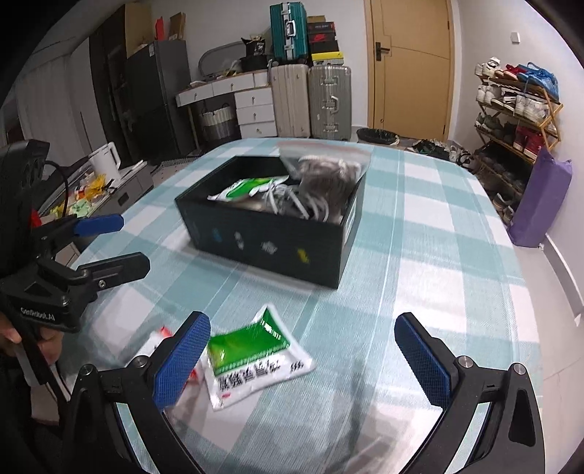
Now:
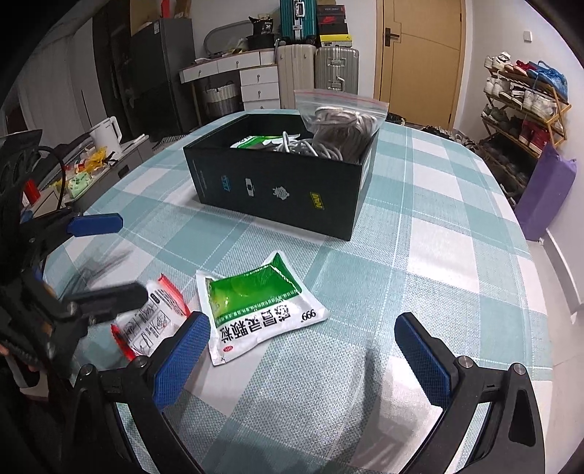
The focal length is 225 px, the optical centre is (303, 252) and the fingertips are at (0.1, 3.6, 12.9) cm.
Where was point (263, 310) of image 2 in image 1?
[255, 362]
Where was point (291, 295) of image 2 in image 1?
[280, 349]
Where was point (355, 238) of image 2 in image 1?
[343, 286]
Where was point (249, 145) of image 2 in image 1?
[238, 192]
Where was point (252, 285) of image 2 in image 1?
[244, 340]
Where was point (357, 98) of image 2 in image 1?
[340, 147]
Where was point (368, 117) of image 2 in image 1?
[351, 165]
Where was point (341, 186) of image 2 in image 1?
[324, 243]
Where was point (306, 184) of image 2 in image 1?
[292, 240]
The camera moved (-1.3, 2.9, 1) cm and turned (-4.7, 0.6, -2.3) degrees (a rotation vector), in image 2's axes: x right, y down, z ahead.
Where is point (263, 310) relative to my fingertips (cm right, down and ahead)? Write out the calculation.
Same point in image 1: (255, 362)
Lens distortion: too large to triangulate
Depth ≈ 14.3 cm
Right of the camera = (x − centre x) × depth ÷ focal length = (263 − 303) × 14.3 ÷ 225 = -2.5 cm
Down from the camera = (y − centre y) × depth ÷ focal length = (310 − 252) × 14.3 ÷ 225 = 3.7 cm
From the fingertips = (right, down, depth) − fingertips = (-2.5, 3.7, 14.3) − (0.1, 3.6, 12.9) = (-2.6, 0.1, 1.4) cm
Between the fingers? maybe
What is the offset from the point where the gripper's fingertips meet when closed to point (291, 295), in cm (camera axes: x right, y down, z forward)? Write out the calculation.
Same point in image 1: (280, 349)
Lens distortion: too large to triangulate
Depth ≈ 15.0 cm
Right of the camera = (x − centre x) × depth ÷ focal length = (291 − 303) × 15.0 ÷ 225 = -0.8 cm
Down from the camera = (y − centre y) × depth ÷ focal length = (295 − 252) × 15.0 ÷ 225 = 2.9 cm
From the fingertips = (right, down, depth) − fingertips = (-0.8, 2.9, 15.0) − (0.1, 3.6, 12.9) = (-0.9, -0.7, 2.1) cm
Between the fingers? no
